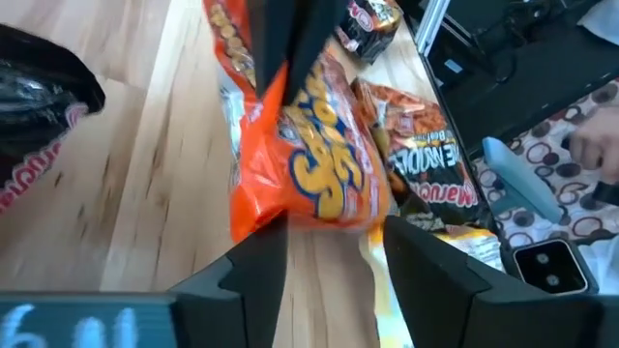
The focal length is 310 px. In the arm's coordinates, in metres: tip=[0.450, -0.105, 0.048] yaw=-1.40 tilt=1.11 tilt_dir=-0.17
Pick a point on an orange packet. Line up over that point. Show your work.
Orange packet: at (314, 154)
Where the gripper would land: (265, 278)
Gap right in the image ≈ -0.011 m, after correcting for the viewing angle (in raw pixels, the point is right of the landing spot)
Gap up in the image ≈ 0.029 m
Image right, in the arm's axes = (cos(yaw), sin(yaw)) = (cos(-1.40), sin(-1.40)) = (0.170, -0.985)
Image up, in the arm's axes = (-sin(yaw), cos(yaw)) = (0.985, 0.170)
Move = gap right * image right + gap up * image up = -0.011 * (0.170, -0.985) + 0.029 * (0.985, 0.170) = (0.027, 0.016) m
Target = tip + move = (0.450, -0.105) + (0.027, 0.016) = (0.477, -0.089) m
Distance to move = sqrt(0.027^2 + 0.016^2) = 0.031 m
Lined up to begin with (within 0.02 m)? 0.031 >= 0.02, so no
